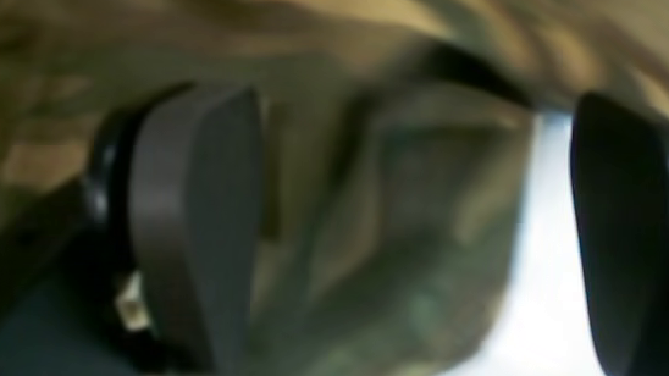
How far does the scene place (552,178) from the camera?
0.159 meters

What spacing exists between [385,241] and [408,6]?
0.181 feet

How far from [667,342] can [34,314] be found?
7.4 cm

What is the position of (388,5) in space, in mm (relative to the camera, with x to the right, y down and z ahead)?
(13, -42, 153)

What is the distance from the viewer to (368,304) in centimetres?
16.7

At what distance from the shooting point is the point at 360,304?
16.8 cm

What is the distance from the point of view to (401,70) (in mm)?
155

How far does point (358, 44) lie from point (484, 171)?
0.135 ft

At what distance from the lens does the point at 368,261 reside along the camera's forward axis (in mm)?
165

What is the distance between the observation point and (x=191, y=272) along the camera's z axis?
0.086 meters

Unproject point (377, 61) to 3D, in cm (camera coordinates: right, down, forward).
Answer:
(1.0, -2.9, 15.5)

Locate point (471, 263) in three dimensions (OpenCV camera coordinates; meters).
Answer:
(0.033, 0.018, 0.159)

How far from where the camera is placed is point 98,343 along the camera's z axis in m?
0.084

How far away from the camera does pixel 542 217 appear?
164 mm

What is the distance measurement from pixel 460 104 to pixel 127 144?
89mm

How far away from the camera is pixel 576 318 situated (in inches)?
6.78

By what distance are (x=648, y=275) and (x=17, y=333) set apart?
7.1cm
